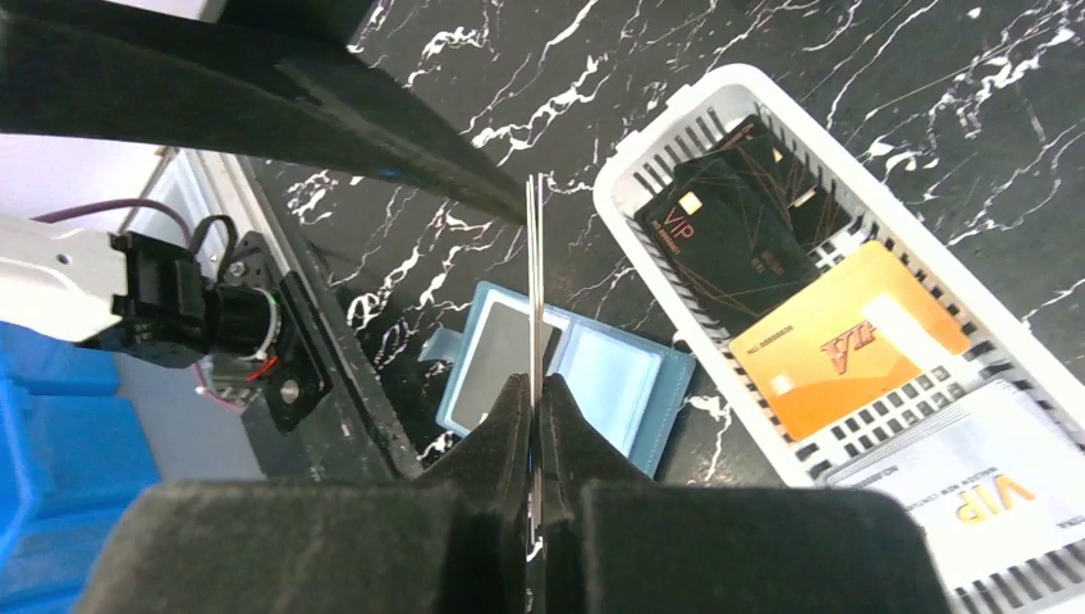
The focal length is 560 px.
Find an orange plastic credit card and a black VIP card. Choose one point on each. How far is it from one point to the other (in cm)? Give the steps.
Orange plastic credit card: at (860, 331), depth: about 25.7 cm
Black VIP card: at (740, 261), depth: about 29.2 cm
Gap in the image plane: about 5.7 cm
Depth gap = 29.2 - 25.7 = 3.5 cm
Total distance = sqrt(gap in the image plane^2 + depth gap^2) = sqrt(5.7^2 + 3.5^2) = 6.7 cm
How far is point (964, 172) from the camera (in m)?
0.259
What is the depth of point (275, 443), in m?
0.485
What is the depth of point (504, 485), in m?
0.075
